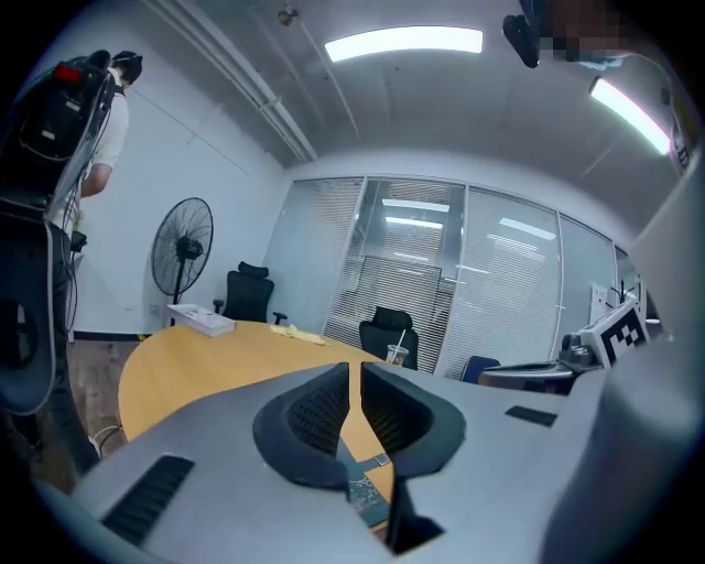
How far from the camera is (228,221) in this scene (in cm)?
157.4

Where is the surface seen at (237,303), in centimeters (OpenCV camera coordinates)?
(-115.1, 23.7, 145.6)

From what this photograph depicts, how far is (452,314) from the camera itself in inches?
49.12

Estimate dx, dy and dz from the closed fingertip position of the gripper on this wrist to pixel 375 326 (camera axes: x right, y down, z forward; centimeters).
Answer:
(15.8, 29.2, 107.9)

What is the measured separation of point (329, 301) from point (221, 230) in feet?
4.742

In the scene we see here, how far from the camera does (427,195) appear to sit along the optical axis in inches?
58.81

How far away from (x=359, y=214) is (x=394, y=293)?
90.8cm

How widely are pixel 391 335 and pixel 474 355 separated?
748 millimetres

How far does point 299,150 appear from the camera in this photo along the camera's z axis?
187.2 centimetres

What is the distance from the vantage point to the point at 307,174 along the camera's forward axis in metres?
2.010

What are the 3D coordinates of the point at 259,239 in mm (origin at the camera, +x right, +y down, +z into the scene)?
(-1216, -528, 1968)

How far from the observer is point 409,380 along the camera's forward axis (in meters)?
0.078

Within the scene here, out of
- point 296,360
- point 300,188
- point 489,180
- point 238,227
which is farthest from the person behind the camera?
point 300,188

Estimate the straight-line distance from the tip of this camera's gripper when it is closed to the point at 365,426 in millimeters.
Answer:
356

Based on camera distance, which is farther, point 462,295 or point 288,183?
point 288,183

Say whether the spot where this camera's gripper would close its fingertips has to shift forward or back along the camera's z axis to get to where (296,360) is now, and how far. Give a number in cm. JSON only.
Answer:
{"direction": "forward", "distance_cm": 46.5}

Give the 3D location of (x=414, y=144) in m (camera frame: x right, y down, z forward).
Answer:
(0.745, -1.623, 1.593)

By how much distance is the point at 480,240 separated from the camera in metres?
1.255

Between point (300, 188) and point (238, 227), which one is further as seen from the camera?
point (300, 188)

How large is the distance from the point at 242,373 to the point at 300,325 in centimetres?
129.8

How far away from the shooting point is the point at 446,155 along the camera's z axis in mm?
1453

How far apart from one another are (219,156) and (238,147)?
0.976 ft

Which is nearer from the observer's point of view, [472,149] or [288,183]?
[472,149]

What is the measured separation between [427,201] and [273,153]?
7.150 feet

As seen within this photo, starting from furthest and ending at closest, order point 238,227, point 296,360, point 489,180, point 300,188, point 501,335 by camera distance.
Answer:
point 300,188, point 238,227, point 489,180, point 501,335, point 296,360

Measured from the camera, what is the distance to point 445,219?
1.408 meters

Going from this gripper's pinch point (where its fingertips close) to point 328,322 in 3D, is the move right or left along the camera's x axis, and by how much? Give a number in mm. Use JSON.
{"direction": "left", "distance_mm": 241}
